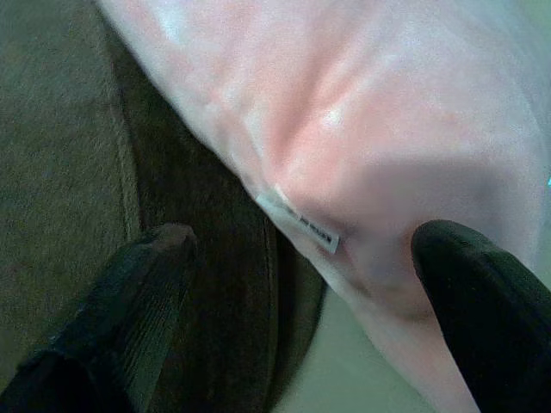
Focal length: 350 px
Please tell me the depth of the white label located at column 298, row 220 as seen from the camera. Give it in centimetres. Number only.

12.4

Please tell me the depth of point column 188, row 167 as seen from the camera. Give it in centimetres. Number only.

16.5

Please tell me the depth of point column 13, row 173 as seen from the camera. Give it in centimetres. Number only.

12.5

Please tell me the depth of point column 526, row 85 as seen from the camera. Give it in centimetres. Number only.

12.7

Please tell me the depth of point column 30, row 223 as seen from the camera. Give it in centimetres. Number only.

12.6

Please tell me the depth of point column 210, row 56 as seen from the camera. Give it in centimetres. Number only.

12.5

